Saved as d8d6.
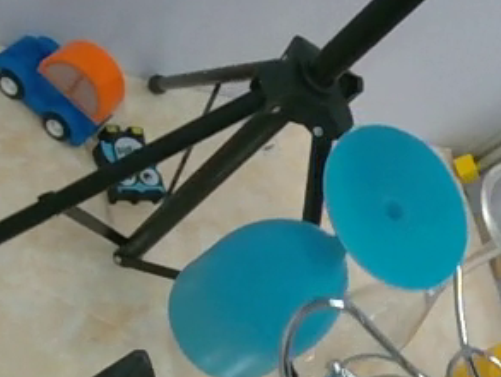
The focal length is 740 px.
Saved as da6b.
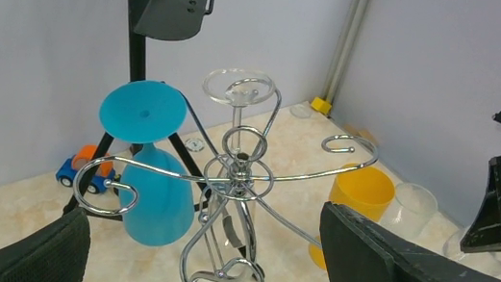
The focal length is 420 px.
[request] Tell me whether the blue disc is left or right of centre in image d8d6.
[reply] Right.
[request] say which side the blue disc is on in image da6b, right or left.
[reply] Left.
